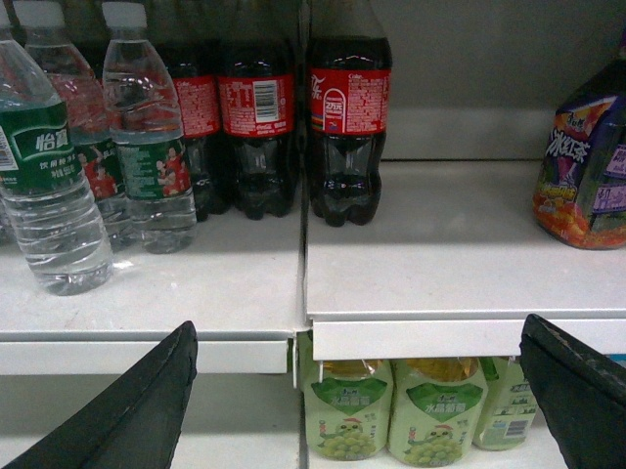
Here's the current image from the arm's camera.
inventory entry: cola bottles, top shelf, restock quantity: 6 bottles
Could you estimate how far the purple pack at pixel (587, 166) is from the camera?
36.4 centimeters.
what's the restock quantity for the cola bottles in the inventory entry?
6 bottles
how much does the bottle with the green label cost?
i can't tell the price from this photo.
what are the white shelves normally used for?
they're normally used for holding and displaying goods, like drinks and snacks.
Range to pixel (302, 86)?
42.3 centimeters.
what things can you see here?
there are clear water bottles, dark soda bottles with red labels, a purple and orange pack, and green packs with grapes on them, all on white shelves.
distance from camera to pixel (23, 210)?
29.1 centimeters.
